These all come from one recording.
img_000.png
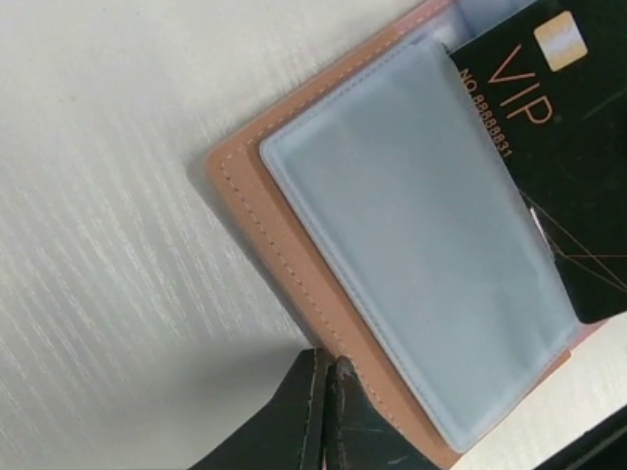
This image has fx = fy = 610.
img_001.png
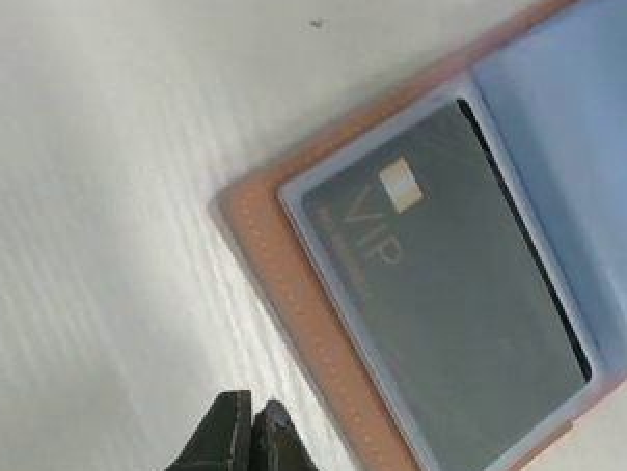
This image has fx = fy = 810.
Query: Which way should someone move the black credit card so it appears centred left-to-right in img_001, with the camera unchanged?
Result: Left
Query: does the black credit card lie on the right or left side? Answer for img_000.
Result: Right
